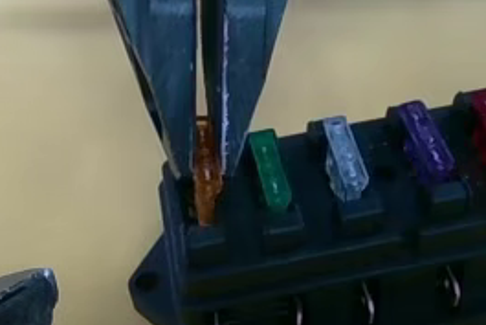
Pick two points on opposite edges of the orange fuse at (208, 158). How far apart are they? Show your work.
Real size ~ 2.1 cm
Edge pixels: (208, 118), (208, 224)
Size in pixels = 224 - 118 = 106 px
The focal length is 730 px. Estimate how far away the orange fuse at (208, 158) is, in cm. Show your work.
Distance from the camera = focal length * real size / size in pixels = 730 * 2.1 / 106 = 14.5 cm
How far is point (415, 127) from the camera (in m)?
0.151
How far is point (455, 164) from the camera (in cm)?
15.1
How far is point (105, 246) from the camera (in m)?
0.180
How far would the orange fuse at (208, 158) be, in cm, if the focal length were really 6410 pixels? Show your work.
Distance from the camera = focal length * real size / size in pixels = 6410 * 2.1 / 106 = 127.0 cm
